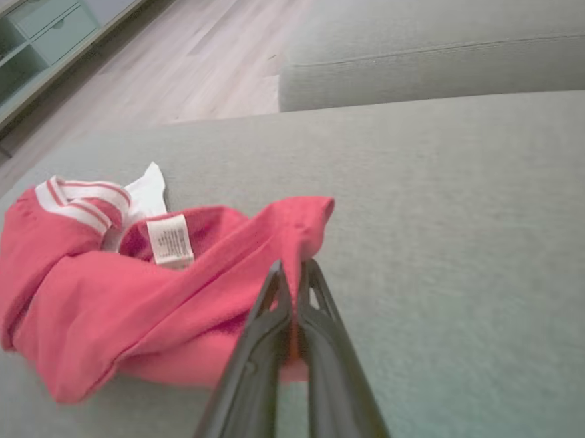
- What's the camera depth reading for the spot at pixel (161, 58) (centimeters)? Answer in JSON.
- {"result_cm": 182.0}
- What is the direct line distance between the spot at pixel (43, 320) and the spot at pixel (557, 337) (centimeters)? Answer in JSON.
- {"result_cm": 26.3}
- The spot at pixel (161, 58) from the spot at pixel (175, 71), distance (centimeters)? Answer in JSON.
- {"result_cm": 27.5}
